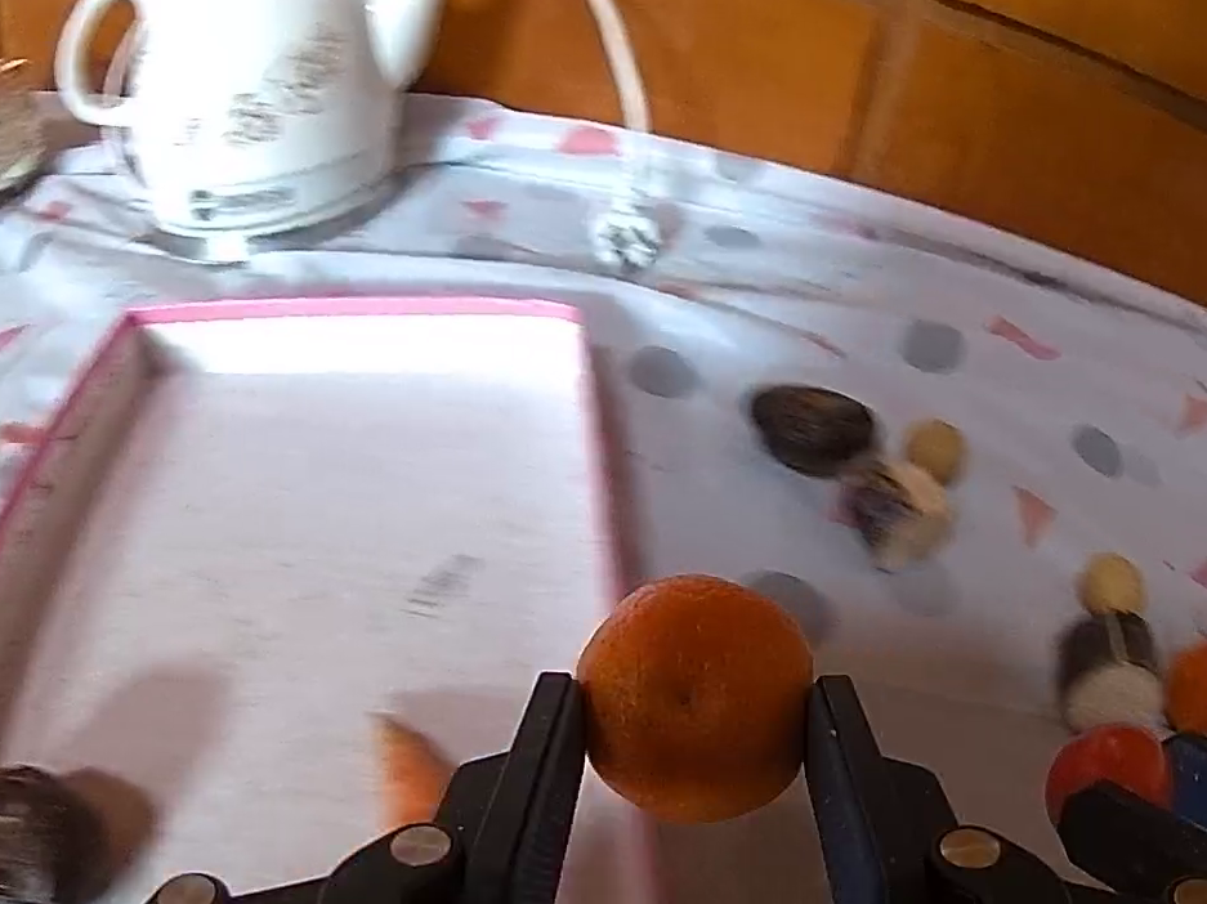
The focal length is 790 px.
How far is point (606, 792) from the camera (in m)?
0.180
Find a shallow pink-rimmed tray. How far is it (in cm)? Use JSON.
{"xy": [271, 526], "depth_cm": 22.3}
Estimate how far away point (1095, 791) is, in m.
0.127
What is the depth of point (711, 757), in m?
0.114
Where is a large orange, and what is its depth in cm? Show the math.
Pixel: (693, 678)
Endpoints: (676, 819), (705, 577)
Size in the image = √((705 - 676)² + (819 - 577)²) = 244 px
True size ≈ 3.9 cm
Distance from the camera = focal length · true size / size in the image = 790 · 3.9 / 244 = 12.6 cm
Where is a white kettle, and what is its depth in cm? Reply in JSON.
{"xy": [278, 61], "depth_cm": 29.3}
